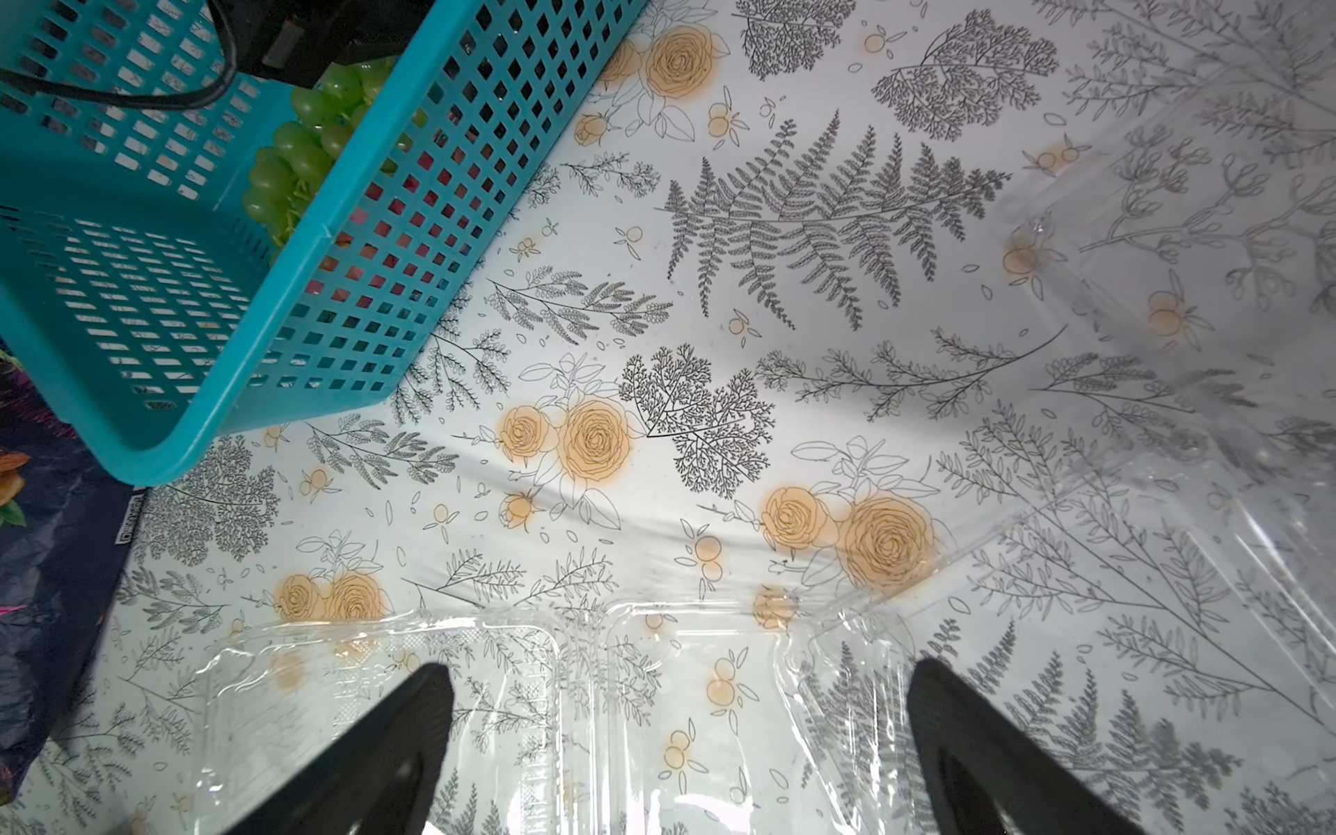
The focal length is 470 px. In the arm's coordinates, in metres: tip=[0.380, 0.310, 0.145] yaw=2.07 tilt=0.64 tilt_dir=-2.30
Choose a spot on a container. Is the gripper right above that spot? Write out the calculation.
Container: at (650, 723)
Spot straight below the gripper: (743, 576)
Offset right in the image ≈ -0.045 m
Offset up in the image ≈ -0.066 m
Image right, in the arm's axes = (cos(yaw), sin(yaw)) = (cos(2.07), sin(2.07)) = (-0.479, 0.878)
Image up, in the arm's axes = (-sin(yaw), cos(yaw)) = (-0.878, -0.479)
Move = offset right * image right + offset up * image up = -0.045 * (-0.479, 0.878) + (-0.066) * (-0.878, -0.479) = (0.080, -0.008) m
New position = tip + move = (0.380, 0.310) + (0.080, -0.008) = (0.460, 0.302) m
Distance to move = sqrt(0.080^2 + (-0.008)^2) = 0.080 m
Lined up (within 0.02 m)? 0.080 >= 0.02, so no
